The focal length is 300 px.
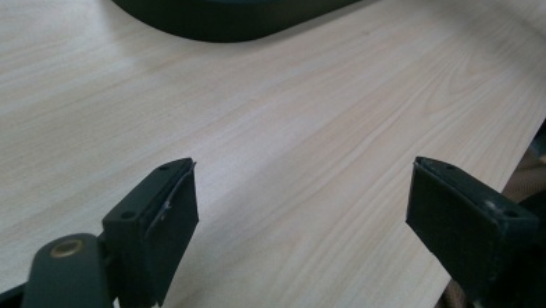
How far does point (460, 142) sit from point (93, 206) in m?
0.23

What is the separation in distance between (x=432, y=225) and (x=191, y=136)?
118 mm

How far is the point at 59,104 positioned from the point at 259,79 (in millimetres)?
107

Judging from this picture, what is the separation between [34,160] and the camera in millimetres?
132

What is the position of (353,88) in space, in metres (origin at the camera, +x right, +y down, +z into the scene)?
(0.056, -0.046, 0.210)

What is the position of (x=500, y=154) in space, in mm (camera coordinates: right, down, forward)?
(168, 1, 220)

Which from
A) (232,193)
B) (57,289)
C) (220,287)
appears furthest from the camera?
(232,193)

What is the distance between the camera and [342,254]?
0.494ft

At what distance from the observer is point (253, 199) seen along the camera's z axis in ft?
0.50

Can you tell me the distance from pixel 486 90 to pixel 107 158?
29.0 centimetres

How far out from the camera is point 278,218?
150 millimetres

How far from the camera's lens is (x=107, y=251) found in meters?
0.06

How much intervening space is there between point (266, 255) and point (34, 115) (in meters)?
0.13

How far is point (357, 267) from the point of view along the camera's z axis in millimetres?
150

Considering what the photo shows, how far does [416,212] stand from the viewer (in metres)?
0.10

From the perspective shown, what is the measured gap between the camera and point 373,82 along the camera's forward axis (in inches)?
8.60

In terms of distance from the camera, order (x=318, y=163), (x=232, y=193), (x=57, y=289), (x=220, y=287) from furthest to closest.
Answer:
(x=318, y=163) > (x=232, y=193) > (x=220, y=287) > (x=57, y=289)

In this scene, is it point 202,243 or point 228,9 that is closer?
point 202,243

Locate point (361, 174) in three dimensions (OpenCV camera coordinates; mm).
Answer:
(52, 12, 177)

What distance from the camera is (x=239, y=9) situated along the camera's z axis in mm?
176

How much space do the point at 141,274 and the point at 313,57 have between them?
0.607ft

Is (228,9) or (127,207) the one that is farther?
(228,9)

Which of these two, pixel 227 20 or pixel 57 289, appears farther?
pixel 227 20
